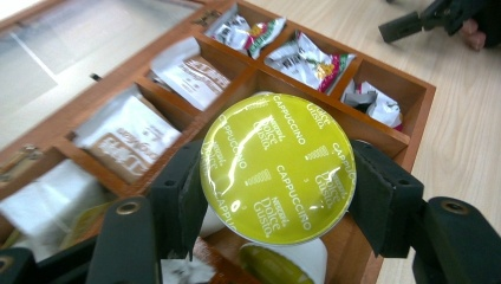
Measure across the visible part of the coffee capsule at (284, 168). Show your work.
Physical span: about 5.2 cm
Edge pixels: (200, 168), (356, 168)
Span in pixels = 356 - 200 = 156 px
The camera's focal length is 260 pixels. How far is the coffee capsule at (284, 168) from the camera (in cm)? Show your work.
Depth = focal length * physical span / span in pixels = 260 * 5.2 / 156 = 8.7 cm
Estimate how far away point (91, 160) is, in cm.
14.7
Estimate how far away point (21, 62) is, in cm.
24.1
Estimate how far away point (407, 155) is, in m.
0.16
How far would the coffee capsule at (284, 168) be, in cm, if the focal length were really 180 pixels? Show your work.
Depth = focal length * physical span / span in pixels = 180 * 5.2 / 156 = 6.0 cm
